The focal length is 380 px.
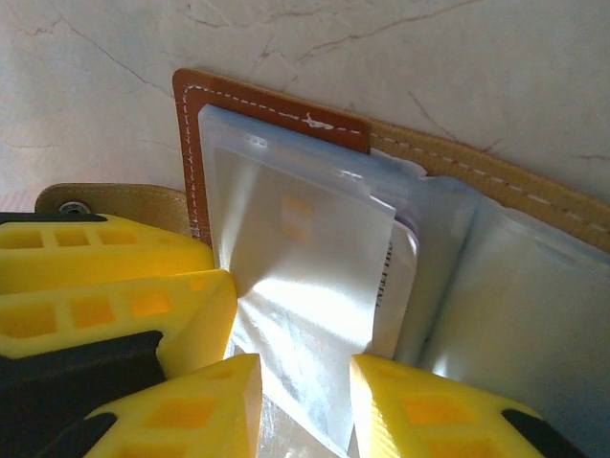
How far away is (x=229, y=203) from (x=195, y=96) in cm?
2.9

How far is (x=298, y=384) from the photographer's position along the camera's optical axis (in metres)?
0.115

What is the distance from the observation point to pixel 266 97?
0.083m

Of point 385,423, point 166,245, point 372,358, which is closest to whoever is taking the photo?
point 385,423

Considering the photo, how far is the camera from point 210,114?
94 millimetres

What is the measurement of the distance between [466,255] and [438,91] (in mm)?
30

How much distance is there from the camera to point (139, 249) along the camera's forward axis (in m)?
0.109

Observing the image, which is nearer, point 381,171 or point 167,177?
point 381,171

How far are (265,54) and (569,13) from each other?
0.055 m

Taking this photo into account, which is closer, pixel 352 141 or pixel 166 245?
pixel 352 141

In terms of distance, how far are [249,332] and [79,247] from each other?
0.186ft

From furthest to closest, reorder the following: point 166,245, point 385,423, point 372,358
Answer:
point 166,245
point 372,358
point 385,423

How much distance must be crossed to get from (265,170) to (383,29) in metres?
0.038

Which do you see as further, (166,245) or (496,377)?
(166,245)

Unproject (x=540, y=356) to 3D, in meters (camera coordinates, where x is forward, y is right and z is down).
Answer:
(0.067, 0.042, 0.023)

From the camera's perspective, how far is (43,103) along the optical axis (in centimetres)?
16.8

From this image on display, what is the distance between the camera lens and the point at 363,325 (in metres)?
0.087

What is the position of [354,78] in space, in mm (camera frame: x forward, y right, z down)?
(72, 10, -29)

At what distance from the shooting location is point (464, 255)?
70mm

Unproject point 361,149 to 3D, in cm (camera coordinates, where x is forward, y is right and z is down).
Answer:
(7.4, 1.1, -1.6)

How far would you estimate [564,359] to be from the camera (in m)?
0.065

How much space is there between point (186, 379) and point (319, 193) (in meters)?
0.047

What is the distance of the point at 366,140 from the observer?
73 millimetres
